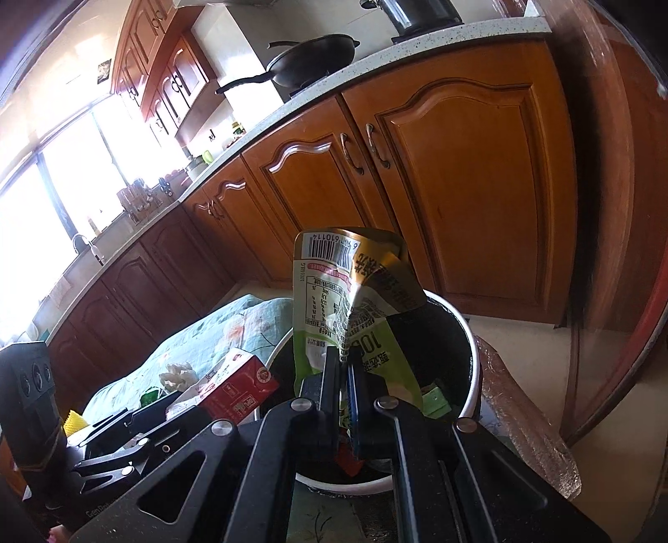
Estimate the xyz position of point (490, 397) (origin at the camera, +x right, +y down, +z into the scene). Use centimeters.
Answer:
(25.6, 18.6, 35.0)

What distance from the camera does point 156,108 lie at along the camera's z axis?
1098 millimetres

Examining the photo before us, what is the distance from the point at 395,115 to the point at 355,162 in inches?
6.00

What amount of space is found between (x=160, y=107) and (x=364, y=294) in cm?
193.5

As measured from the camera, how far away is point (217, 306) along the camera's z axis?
4.877 feet

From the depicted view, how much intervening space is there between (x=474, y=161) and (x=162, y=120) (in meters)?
1.890

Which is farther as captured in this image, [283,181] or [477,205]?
[283,181]

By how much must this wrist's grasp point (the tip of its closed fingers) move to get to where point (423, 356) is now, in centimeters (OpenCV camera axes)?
(8.7, 3.6, 12.3)

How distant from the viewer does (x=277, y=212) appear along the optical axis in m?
0.821

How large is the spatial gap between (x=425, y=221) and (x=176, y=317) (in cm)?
143.7

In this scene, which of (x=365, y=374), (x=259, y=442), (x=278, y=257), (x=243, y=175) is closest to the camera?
(x=259, y=442)

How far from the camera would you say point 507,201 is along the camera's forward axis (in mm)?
394

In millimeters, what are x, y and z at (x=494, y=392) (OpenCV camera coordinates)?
(265, 181, 356)

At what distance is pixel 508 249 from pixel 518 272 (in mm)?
67

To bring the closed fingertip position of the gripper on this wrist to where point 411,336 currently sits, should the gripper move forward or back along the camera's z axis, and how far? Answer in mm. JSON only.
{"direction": "forward", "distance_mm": 123}

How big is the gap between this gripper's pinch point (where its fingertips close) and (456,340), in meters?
0.116

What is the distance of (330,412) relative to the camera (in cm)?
8.1

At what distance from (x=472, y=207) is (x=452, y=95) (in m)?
0.228

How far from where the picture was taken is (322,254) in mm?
125

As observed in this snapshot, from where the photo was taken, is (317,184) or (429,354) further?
(317,184)

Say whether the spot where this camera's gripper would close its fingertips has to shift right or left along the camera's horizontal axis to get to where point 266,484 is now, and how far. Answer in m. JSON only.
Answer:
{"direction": "left", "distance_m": 0.018}

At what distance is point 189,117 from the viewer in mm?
1117

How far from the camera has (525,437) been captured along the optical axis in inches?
10.37

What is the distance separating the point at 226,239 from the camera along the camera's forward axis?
1.203m

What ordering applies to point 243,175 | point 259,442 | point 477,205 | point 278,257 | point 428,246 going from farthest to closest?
point 278,257, point 243,175, point 428,246, point 477,205, point 259,442

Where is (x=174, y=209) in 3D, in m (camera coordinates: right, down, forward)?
(-0.955, -0.449, 1.227)

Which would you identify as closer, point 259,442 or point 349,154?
point 259,442
